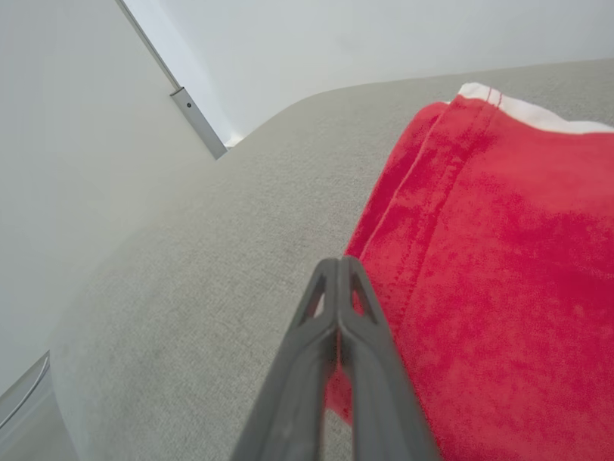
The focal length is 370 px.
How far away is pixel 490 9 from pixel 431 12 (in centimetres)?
8.6

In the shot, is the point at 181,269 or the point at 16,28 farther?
the point at 16,28

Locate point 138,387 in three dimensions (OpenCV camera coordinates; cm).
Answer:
(-11.7, 11.0, 26.5)

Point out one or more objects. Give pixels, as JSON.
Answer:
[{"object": "garment", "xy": [587, 277]}]

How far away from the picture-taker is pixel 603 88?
0.234m

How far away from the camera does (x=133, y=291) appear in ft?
1.278

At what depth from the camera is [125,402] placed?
262 mm

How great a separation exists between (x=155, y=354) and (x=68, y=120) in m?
0.893

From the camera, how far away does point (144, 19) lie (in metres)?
1.046

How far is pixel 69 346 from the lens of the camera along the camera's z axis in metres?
0.385

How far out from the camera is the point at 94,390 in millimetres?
295

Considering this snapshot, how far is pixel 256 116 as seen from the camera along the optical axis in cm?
101.7

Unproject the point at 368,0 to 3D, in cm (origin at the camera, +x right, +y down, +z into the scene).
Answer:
(9.6, -35.2, 58.5)

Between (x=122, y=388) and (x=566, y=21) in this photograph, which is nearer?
(x=122, y=388)

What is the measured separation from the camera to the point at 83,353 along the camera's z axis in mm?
354

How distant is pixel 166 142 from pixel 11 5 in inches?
16.74

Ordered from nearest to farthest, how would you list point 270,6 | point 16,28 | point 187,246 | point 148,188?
1. point 187,246
2. point 270,6
3. point 16,28
4. point 148,188

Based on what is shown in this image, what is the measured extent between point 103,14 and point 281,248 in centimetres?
101.6
